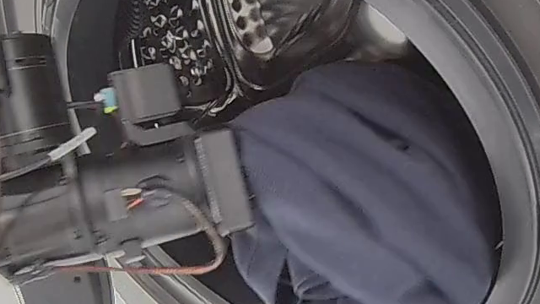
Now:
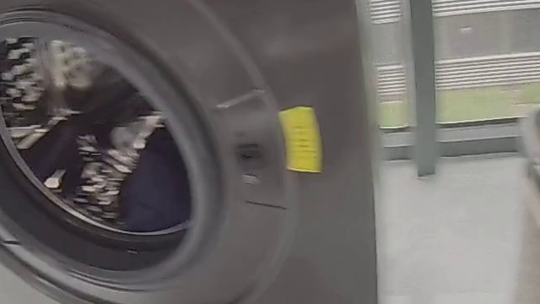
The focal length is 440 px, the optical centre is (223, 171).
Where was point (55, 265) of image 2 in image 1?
out of view
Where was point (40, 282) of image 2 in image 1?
out of view
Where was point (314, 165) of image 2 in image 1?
out of view
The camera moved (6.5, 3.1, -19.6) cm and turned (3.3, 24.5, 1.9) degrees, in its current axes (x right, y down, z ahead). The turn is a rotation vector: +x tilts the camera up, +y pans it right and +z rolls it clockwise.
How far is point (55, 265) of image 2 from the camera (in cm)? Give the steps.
Same point in image 1: out of view, so can't triangulate
Depth by eye ≈ 53.0 cm
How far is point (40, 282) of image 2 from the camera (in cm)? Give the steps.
Same point in image 1: out of view, so can't triangulate
Depth by eye ≈ 56.3 cm
